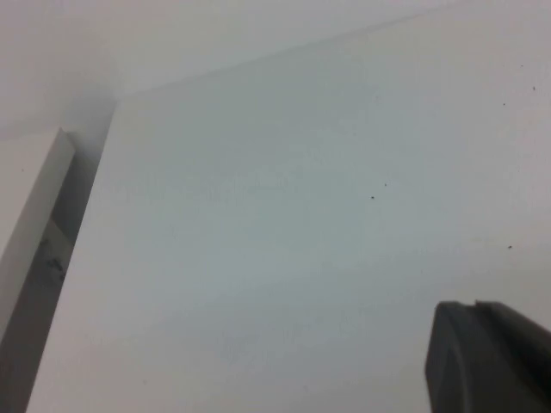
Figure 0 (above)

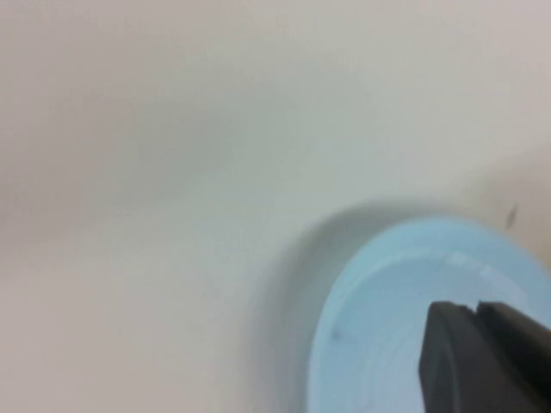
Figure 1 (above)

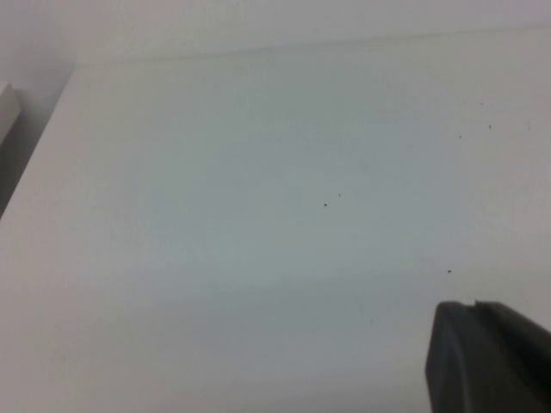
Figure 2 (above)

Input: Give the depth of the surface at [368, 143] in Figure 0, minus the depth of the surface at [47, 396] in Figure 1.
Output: 0.217m
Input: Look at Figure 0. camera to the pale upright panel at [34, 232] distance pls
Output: 0.510m
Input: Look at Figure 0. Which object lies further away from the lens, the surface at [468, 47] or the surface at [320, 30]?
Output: The surface at [320, 30]
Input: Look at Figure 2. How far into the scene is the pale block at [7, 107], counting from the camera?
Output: 0.569m
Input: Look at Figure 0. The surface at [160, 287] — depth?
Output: 0.370m
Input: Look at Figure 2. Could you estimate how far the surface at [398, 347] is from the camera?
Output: 0.285m
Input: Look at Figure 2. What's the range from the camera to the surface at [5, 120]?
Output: 0.563m
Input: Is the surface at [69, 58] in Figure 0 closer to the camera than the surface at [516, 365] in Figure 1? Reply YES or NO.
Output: NO
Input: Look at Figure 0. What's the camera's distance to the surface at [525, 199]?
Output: 0.335m
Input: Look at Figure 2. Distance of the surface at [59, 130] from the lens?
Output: 0.490m
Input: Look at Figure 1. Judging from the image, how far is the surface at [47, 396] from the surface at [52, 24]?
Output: 0.177m
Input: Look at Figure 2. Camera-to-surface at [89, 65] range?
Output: 0.582m
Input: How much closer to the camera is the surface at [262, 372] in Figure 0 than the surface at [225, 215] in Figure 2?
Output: 0.081m
